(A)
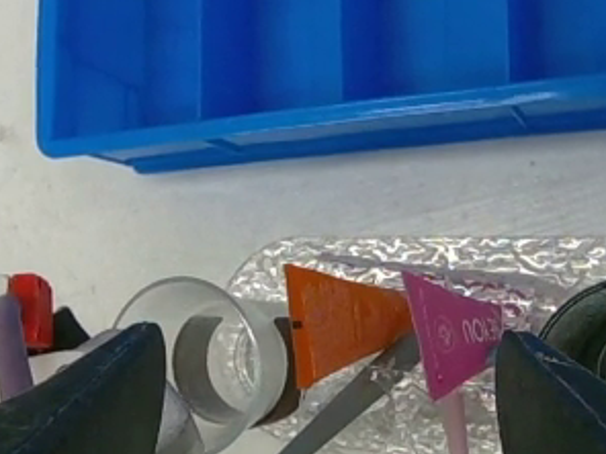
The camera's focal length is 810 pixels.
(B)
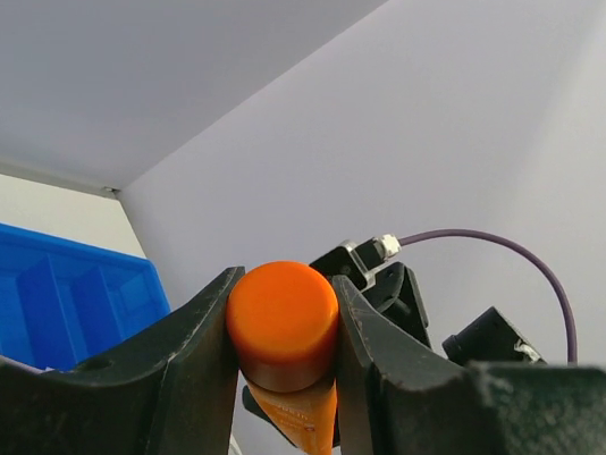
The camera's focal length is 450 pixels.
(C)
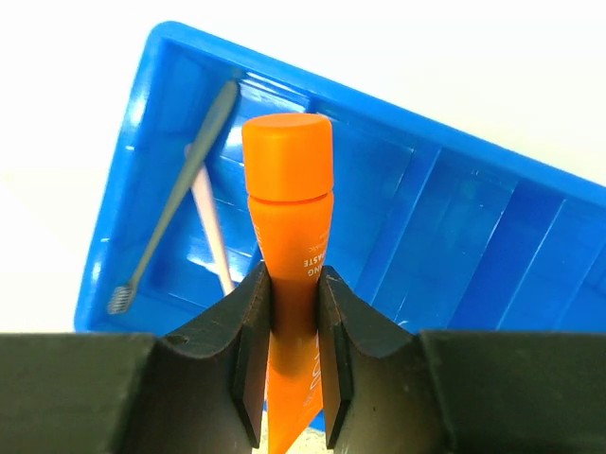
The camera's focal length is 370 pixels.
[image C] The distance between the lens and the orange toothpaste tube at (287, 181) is 10.8 cm.
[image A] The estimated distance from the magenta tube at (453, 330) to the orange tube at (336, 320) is 4.7 cm.
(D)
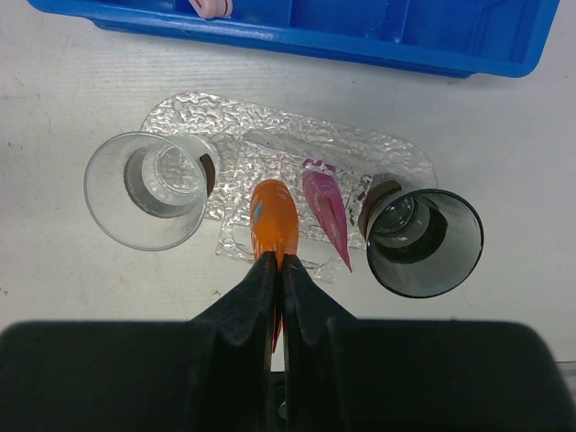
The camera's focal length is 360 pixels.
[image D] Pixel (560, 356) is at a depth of 42.3 cm.
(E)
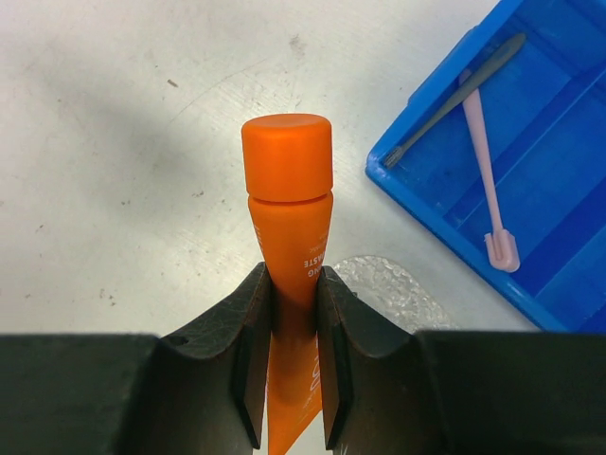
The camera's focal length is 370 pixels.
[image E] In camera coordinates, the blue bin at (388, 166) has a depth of 29.5 cm.
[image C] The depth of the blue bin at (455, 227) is 28.5 cm.
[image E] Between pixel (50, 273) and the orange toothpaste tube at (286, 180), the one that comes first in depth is the orange toothpaste tube at (286, 180).
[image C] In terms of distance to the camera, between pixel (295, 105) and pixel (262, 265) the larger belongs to pixel (295, 105).
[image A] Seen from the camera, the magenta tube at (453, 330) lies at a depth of 29.7 cm.
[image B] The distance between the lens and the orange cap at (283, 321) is 11.1 cm.
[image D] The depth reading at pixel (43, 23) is 30.8 cm.
